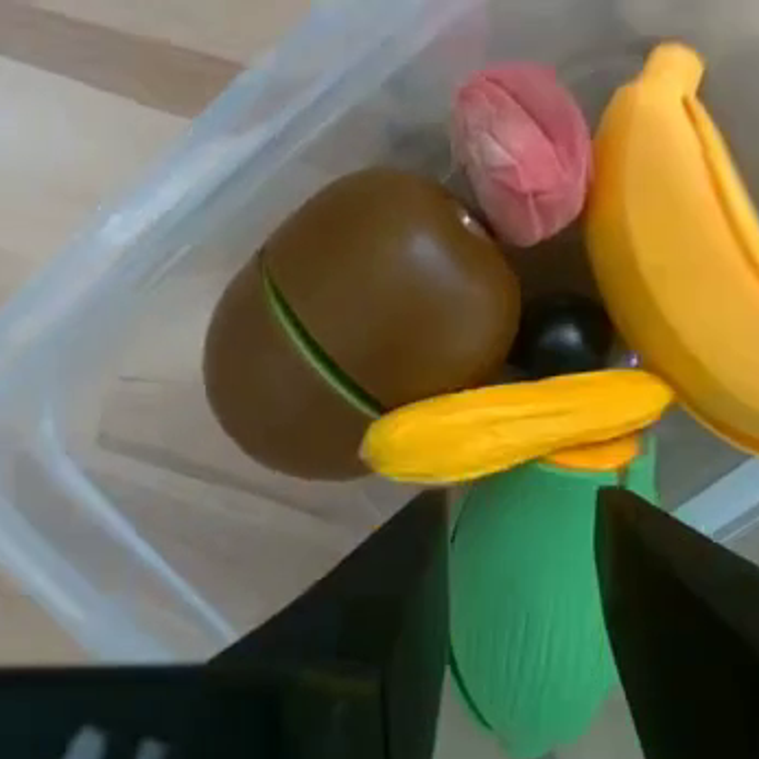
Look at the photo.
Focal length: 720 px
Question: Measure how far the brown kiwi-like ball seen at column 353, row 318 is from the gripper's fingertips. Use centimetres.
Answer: 4.7

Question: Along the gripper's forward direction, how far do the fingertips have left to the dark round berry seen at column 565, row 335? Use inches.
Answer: 1.9

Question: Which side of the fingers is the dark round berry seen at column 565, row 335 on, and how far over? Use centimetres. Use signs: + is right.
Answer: +1.0

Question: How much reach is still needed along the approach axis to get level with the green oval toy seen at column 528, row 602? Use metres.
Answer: 0.025

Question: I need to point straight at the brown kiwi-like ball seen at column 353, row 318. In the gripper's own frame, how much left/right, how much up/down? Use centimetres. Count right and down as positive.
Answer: -3.0, -2.4

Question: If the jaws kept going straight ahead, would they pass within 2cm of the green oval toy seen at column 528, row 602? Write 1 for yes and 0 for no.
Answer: 0

